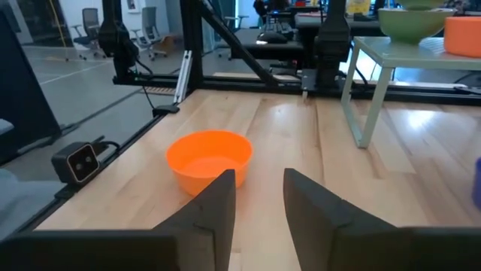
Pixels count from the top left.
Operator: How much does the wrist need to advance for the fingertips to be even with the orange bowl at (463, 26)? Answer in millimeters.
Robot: 280 mm
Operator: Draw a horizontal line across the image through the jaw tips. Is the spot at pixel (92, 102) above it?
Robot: yes
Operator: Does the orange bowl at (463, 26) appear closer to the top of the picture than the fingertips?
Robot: yes
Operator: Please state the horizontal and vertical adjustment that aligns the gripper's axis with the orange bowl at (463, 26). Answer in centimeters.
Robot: right 30.5 cm, up 8.0 cm
